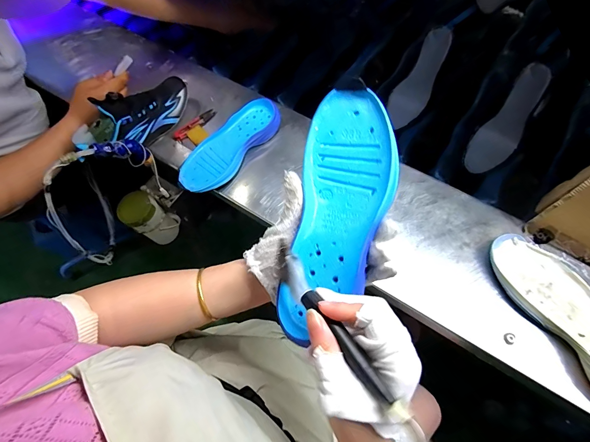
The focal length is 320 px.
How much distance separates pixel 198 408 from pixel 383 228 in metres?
0.213

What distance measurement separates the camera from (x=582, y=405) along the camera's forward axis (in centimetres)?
44.4

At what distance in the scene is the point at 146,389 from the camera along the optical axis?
0.727ft

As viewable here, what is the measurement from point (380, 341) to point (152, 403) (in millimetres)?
161

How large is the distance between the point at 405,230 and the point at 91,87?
66.7cm

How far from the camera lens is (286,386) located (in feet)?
1.337

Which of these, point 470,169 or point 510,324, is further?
point 470,169

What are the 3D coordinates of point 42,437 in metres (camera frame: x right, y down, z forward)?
(-0.136, 0.117, 0.173)

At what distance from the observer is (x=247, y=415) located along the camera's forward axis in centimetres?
26.7

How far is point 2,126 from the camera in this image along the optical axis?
618 millimetres

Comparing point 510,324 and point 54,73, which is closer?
point 510,324

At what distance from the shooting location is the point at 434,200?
58.6 cm

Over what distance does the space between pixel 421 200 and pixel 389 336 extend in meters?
0.408

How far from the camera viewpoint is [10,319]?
9.77 inches

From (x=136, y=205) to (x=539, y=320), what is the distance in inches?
28.93

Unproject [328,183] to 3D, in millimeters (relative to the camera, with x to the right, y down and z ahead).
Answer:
(35, -39, 333)

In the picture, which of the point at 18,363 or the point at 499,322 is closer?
the point at 18,363

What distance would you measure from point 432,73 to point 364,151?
50.3 centimetres

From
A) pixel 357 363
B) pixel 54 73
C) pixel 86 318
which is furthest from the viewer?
pixel 54 73

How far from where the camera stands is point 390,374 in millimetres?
222

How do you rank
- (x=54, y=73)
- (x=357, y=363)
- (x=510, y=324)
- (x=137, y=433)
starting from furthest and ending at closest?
(x=54, y=73)
(x=510, y=324)
(x=357, y=363)
(x=137, y=433)

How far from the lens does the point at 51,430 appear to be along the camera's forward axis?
0.176 meters

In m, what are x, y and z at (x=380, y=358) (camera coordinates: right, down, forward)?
(0.061, 0.098, 0.228)
